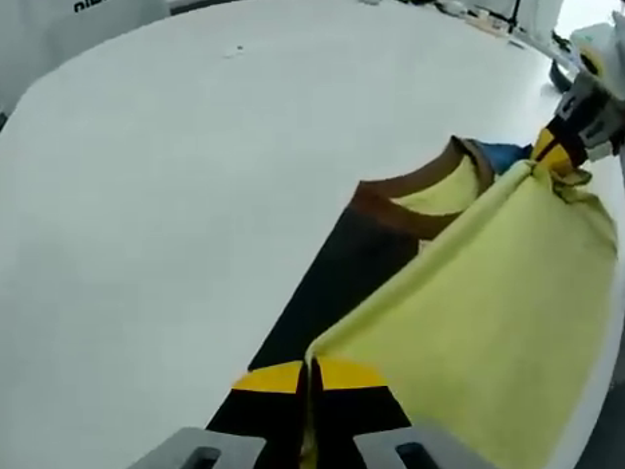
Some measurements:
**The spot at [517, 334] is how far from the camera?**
12.2 centimetres.

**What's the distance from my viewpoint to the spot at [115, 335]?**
11.7 centimetres.

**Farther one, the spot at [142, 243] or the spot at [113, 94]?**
The spot at [113, 94].

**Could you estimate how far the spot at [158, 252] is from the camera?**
15.0 centimetres.

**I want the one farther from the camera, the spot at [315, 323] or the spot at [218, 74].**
The spot at [218, 74].

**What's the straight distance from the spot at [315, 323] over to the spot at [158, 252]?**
9.9 centimetres.

